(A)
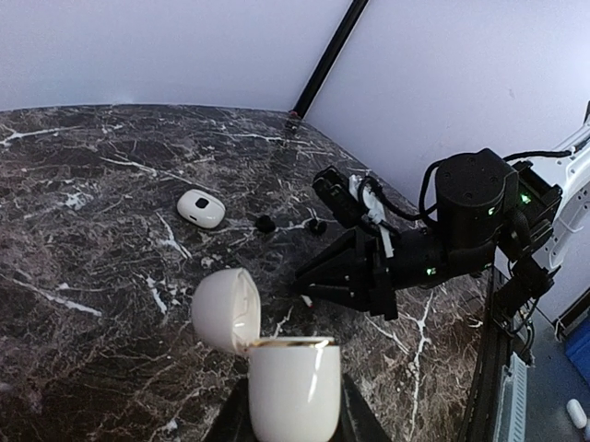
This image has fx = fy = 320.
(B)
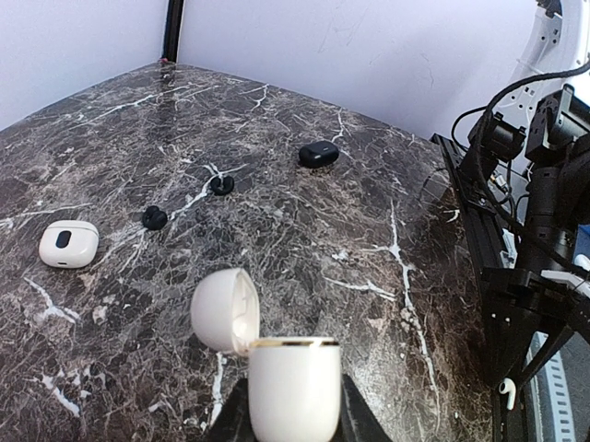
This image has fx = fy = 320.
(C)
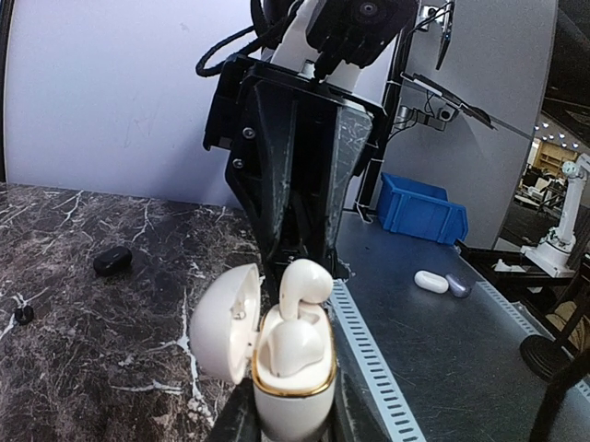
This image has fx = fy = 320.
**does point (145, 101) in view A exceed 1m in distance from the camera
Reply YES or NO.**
NO.

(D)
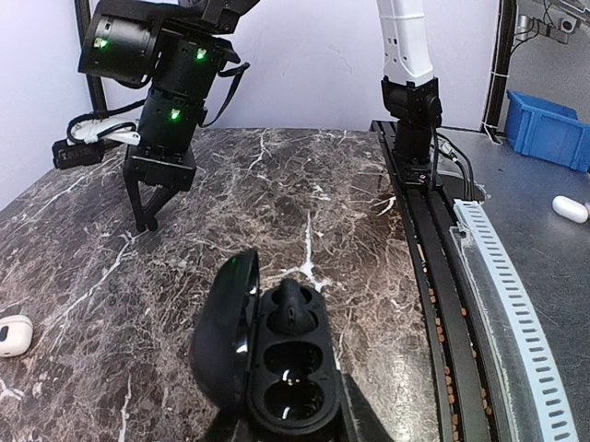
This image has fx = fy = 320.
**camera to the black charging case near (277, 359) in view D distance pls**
Depth: 0.085m.

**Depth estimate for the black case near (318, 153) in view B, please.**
Maybe 0.412m.

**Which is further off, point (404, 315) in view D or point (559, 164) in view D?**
Point (559, 164) in view D is further away.

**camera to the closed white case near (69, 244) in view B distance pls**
Roughly 0.212m.

